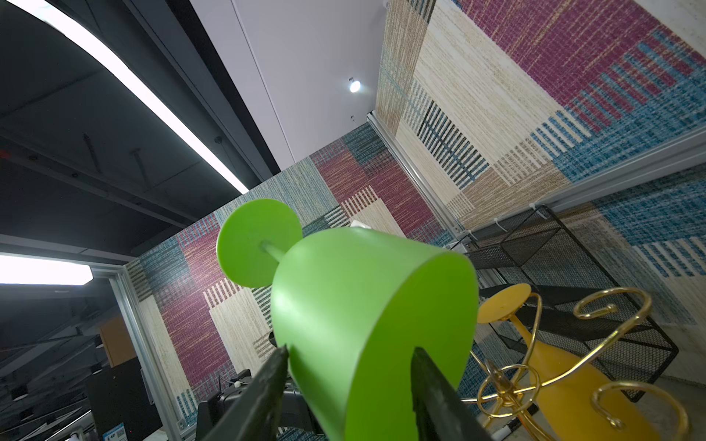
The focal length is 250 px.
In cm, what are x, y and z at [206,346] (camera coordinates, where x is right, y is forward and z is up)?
(-44.4, 77.4, -37.7)

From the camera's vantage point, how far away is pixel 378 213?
900mm

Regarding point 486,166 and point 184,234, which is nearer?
point 486,166

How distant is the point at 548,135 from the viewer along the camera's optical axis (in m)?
0.45

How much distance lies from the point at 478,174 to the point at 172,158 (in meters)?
3.40

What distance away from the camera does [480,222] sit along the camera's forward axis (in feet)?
2.48

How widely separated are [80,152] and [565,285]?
3.49 metres

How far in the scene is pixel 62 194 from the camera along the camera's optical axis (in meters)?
2.23

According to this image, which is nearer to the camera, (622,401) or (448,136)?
(622,401)

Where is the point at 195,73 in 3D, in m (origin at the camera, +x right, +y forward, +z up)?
(-1.283, 2.065, 1.128)

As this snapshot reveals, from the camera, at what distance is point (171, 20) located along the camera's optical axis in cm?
169.4

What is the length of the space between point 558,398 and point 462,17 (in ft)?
1.86

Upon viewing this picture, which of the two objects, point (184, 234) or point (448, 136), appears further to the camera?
point (184, 234)

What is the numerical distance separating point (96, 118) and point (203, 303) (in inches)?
97.47

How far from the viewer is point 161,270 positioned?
82.3 cm

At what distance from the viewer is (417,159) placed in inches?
34.52

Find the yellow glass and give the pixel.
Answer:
(553, 366)

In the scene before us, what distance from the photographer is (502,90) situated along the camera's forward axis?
1.558 ft
